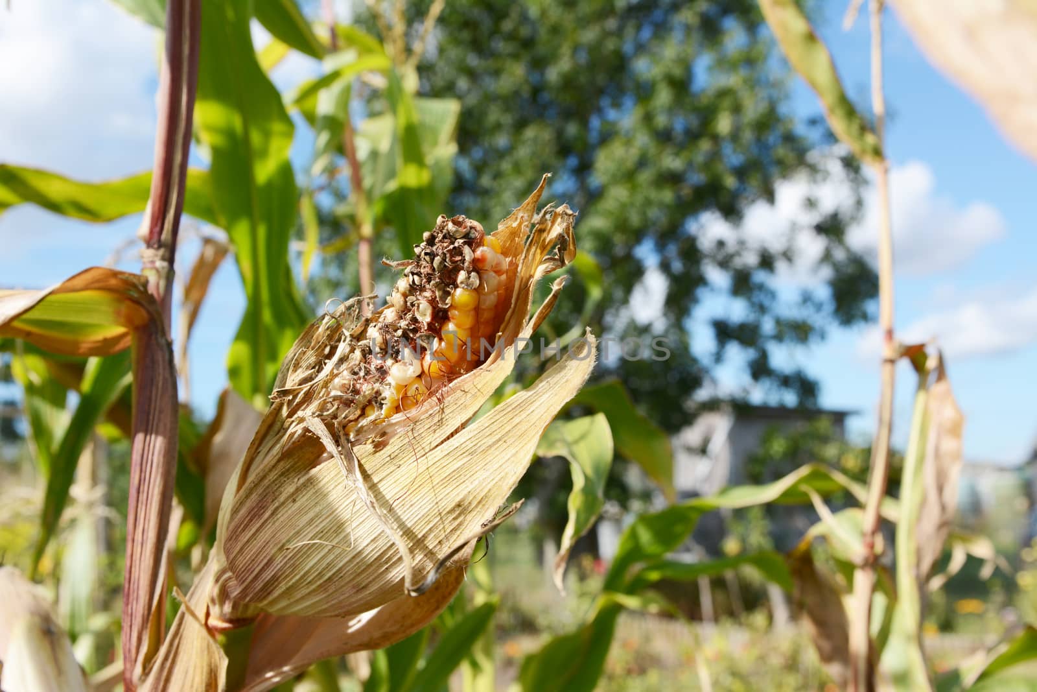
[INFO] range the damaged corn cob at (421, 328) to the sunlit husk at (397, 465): 0.053 meters
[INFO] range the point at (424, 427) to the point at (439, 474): 0.018 meters
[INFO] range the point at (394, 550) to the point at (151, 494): 0.115 meters
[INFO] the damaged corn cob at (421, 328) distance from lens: 0.363 meters
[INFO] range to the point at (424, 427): 0.348 meters
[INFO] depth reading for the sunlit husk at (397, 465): 0.345 meters
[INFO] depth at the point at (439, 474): 0.344 meters
